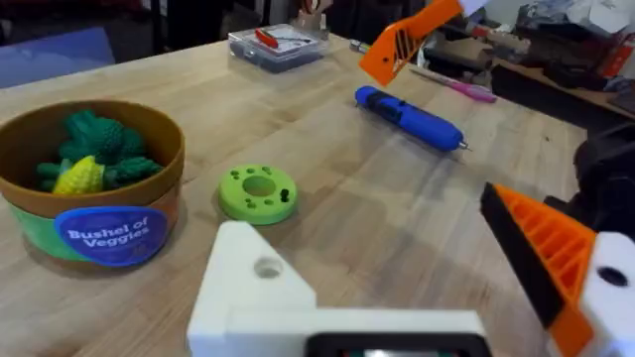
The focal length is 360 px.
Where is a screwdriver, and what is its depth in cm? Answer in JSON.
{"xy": [422, 124], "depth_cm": 59.1}
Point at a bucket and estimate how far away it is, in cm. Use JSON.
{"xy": [106, 228], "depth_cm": 26.4}
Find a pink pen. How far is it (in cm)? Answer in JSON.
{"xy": [477, 92], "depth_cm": 83.3}
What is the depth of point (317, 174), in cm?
48.2
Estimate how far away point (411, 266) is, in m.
0.382
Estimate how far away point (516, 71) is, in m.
1.765
